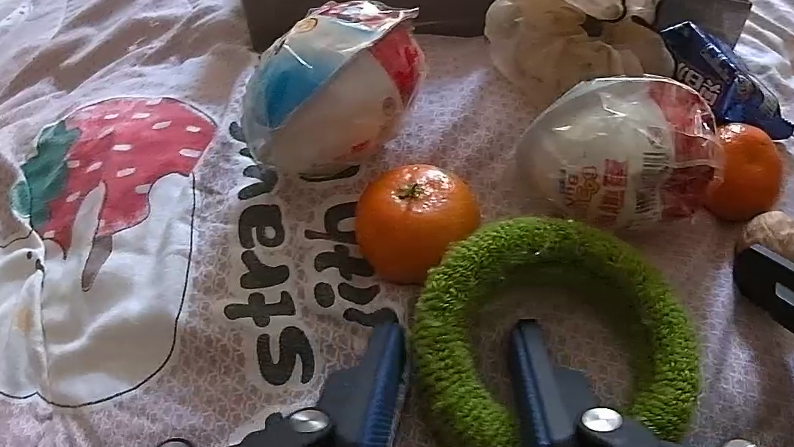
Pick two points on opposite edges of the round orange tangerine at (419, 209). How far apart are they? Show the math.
Actual span ≈ 3.7 cm
Edge pixels: (367, 261), (455, 175)
Apparent span = √((455 − 367)² + (261 − 175)²) = 123 px
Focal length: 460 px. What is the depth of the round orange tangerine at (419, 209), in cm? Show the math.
Distance = focal length × actual span ÷ apparent span = 460 × 3.7 ÷ 123 = 13.8 cm
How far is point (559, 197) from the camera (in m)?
0.13
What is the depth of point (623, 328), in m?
0.12
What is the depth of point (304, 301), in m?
0.13
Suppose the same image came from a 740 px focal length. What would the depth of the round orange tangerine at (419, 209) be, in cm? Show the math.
Distance = focal length × actual span ÷ apparent span = 740 × 3.7 ÷ 123 = 22.3 cm
